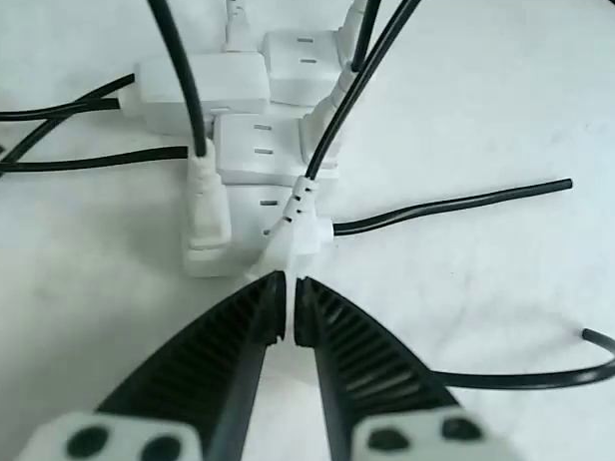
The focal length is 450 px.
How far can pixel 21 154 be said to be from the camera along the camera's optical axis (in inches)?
6.82

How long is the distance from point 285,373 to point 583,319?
0.132 metres

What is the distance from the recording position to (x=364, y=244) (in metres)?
0.188

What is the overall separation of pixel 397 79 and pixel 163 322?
0.160 meters

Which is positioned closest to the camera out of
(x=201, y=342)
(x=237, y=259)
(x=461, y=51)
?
(x=201, y=342)

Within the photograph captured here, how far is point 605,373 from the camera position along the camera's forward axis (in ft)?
0.504

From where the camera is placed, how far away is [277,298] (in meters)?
0.129

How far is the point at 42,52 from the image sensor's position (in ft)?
0.656

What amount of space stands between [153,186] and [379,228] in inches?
3.72

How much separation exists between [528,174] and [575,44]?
0.110 metres

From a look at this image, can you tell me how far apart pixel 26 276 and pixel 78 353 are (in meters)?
0.033

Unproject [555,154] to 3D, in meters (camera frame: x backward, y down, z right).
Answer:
(-0.232, -0.039, 0.125)

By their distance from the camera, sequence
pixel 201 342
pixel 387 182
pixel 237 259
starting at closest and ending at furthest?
pixel 201 342 < pixel 237 259 < pixel 387 182

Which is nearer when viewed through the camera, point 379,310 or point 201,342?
point 201,342

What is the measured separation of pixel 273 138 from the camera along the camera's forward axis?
181 mm

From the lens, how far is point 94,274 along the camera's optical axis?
161mm

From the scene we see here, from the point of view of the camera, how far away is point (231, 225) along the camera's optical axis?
16.4 centimetres

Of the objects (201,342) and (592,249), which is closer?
(201,342)

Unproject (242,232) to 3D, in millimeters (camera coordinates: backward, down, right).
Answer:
(-164, 1, -24)

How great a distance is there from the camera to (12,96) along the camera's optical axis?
0.614ft

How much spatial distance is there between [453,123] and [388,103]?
0.111 ft

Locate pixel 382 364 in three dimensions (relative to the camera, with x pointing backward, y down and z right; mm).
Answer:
(-97, 29, 16)

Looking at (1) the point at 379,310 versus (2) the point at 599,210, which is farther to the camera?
(2) the point at 599,210
